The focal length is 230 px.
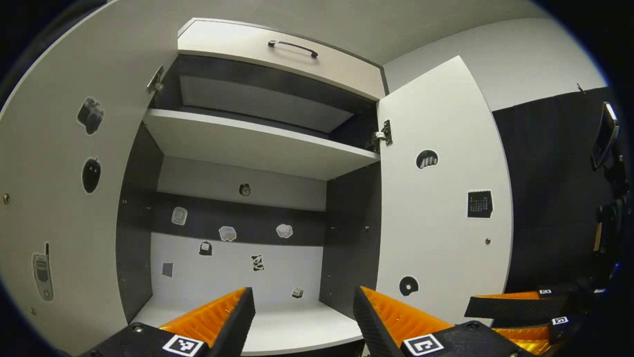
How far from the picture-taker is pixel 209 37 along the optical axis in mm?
333

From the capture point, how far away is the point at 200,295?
1.500 ft

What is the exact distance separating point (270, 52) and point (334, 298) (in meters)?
0.713

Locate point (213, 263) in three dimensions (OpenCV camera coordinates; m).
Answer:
(-0.275, 0.255, 0.502)

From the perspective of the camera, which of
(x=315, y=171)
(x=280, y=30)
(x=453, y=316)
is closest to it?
(x=453, y=316)

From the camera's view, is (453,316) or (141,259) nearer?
(453,316)

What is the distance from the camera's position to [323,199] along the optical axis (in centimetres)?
69.9

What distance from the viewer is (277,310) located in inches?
19.37

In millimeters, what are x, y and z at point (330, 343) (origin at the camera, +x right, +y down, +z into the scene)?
(32, 358, 313)

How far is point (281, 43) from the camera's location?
0.400 m

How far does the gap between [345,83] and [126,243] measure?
22.25 inches

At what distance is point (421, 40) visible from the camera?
1.559 meters

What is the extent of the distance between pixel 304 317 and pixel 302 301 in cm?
14.0

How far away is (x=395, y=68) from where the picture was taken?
184.1 cm

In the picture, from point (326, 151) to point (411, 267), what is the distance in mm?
295

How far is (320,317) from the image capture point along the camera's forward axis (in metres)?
0.455

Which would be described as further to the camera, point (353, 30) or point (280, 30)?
point (353, 30)
